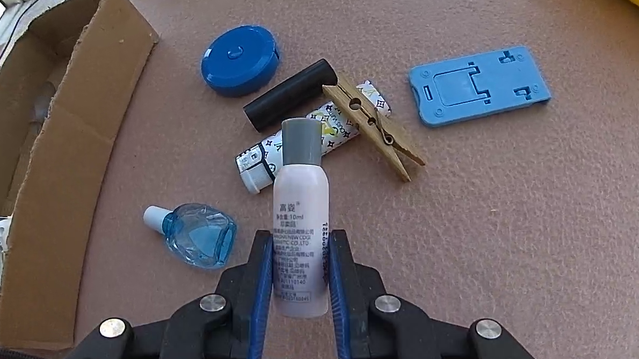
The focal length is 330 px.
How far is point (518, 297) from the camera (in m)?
0.117
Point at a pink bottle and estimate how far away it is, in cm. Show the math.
Pixel: (302, 182)
Endpoints: (300, 118), (300, 317)
Size in pixels = 317 - 118 = 199 px
Actual size ≈ 7.3 cm
Distance from the camera = focal length · actual size / size in pixels = 330 · 7.3 / 199 = 12.1 cm
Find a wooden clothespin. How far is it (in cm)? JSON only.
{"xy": [385, 133], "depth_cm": 14.7}
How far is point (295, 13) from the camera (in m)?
0.215
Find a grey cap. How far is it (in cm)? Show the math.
Pixel: (302, 133)
Endpoints: (302, 118), (302, 163)
Size in pixels = 163 - 118 = 45 px
Actual size ≈ 1.7 cm
Distance from the camera = focal length · actual size / size in pixels = 330 · 1.7 / 45 = 12.5 cm
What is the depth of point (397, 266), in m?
0.138
